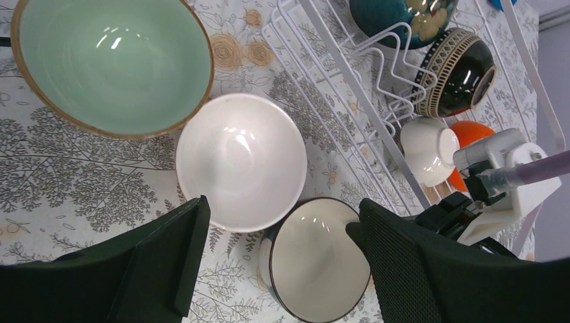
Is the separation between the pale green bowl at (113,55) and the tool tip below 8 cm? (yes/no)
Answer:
No
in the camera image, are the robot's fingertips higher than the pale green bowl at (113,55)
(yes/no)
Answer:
No.
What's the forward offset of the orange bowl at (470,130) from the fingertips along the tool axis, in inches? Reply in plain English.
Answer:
Moving straight along its axis, the tool tip reaches the level of the orange bowl at (470,130) after 8.9 in.
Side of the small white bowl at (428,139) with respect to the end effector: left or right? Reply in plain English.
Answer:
To grasp the small white bowl at (428,139), the jaws have to slide right.
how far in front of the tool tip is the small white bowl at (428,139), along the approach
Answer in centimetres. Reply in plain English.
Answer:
The gripper's remaining advance to be level with the small white bowl at (428,139) is 17.6 cm.
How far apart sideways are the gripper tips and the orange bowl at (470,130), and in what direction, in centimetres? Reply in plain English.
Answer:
The left-right offset of the orange bowl at (470,130) with respect to the end effector is 27.1 cm to the right.
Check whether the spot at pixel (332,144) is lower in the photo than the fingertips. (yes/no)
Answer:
No.
